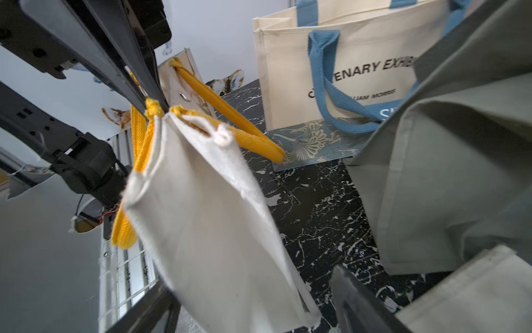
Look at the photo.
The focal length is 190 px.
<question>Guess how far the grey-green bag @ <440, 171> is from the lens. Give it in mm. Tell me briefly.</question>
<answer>Somewhere near 201 mm.</answer>
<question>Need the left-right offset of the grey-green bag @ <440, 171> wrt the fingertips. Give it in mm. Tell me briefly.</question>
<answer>Should be 195 mm to the right.</answer>
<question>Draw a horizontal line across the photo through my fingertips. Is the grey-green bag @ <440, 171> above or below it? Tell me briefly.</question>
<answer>The grey-green bag @ <440, 171> appears above the fingertips in the photo.</answer>
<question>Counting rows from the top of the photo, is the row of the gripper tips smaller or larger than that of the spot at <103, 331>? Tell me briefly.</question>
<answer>The row number is smaller for the gripper tips.</answer>
